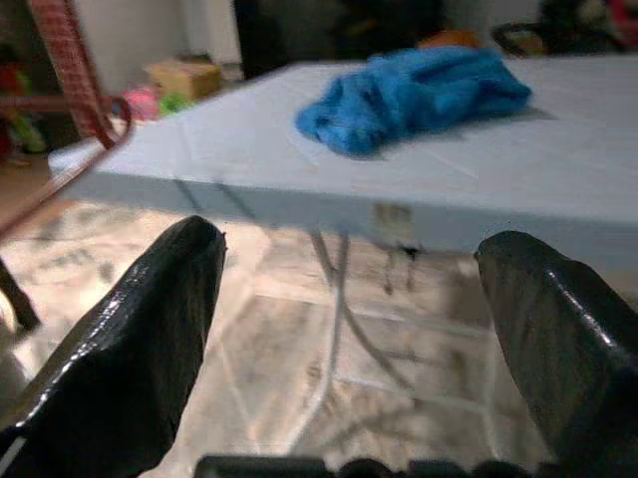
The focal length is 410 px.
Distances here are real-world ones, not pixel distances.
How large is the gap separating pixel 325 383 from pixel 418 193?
679 mm

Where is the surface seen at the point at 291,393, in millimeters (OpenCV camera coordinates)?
(-67, 402, 1023)

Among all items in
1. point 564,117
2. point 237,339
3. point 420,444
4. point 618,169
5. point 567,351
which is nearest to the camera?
point 567,351

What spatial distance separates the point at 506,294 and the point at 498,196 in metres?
0.229

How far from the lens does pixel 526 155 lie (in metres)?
0.363

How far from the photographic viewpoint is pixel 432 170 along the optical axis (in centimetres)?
34.5

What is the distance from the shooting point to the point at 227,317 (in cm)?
129.3

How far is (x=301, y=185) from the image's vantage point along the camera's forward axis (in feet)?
1.081

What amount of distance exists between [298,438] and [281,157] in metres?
0.676

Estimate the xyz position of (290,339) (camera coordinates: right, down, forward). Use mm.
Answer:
(-81, 306, 1192)

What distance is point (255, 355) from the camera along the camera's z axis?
114.7 cm

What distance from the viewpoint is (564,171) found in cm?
32.9

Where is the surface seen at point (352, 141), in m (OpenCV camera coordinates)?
(0.032, -0.087, 0.378)

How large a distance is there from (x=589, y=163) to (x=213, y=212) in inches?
12.79

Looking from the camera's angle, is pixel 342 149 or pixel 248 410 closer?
pixel 342 149

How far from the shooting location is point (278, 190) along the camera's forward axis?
32.6cm

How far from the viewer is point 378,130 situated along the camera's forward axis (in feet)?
1.291

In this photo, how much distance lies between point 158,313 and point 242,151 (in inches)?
14.56

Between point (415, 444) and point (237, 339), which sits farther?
point (237, 339)

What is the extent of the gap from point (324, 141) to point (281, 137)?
0.067 m

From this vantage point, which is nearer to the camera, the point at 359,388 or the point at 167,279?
the point at 167,279

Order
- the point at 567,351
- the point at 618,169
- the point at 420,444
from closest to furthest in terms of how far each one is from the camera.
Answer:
the point at 567,351 → the point at 618,169 → the point at 420,444

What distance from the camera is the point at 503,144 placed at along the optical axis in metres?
0.392
